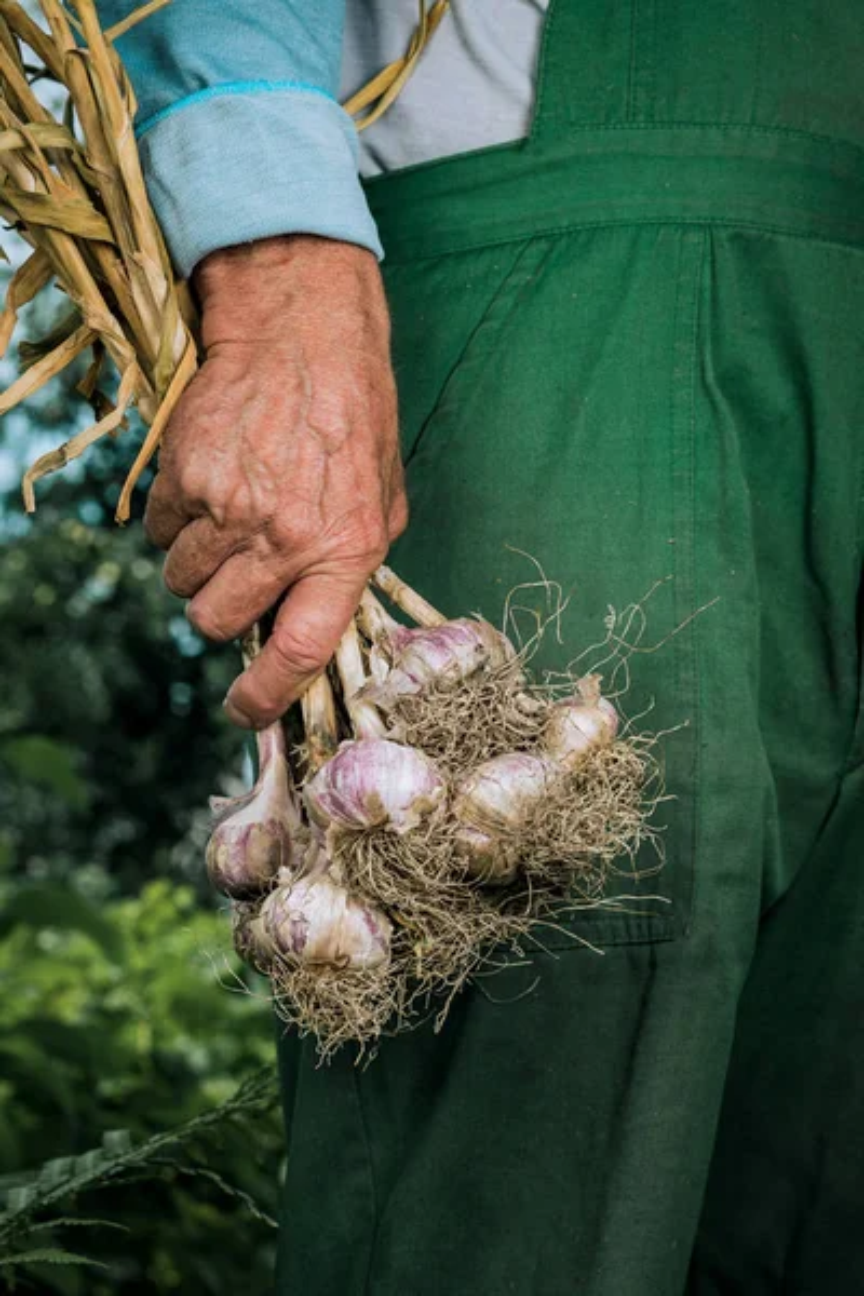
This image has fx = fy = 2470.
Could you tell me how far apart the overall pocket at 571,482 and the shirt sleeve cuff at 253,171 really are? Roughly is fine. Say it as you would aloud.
twenty-two centimetres
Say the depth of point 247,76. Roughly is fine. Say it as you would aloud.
one hundred twenty-five centimetres
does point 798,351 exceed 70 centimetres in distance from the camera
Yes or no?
yes
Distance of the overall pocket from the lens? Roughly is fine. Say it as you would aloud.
one hundred twenty-five centimetres
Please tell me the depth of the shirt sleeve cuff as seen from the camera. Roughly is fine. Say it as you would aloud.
one hundred twenty-three centimetres
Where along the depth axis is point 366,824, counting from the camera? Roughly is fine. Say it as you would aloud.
one hundred fourteen centimetres
